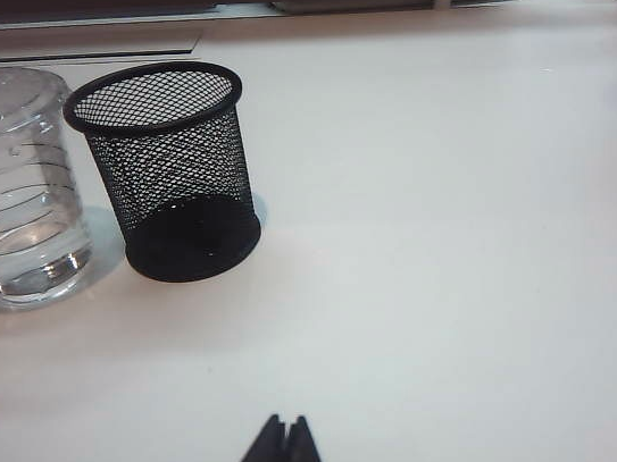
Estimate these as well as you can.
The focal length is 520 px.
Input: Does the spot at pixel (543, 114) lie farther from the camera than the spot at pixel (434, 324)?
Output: yes
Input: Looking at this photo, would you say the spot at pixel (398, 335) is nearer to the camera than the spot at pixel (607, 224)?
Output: yes
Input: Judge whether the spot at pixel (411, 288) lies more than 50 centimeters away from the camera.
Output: no
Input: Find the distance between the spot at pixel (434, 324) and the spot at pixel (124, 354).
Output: 15.7 centimeters
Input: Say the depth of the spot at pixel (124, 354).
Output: 26.3 centimeters
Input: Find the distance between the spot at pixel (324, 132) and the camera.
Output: 44.2 centimeters
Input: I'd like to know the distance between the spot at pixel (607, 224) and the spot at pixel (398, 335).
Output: 16.6 centimeters
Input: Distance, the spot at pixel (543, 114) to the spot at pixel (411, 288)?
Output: 25.6 centimeters
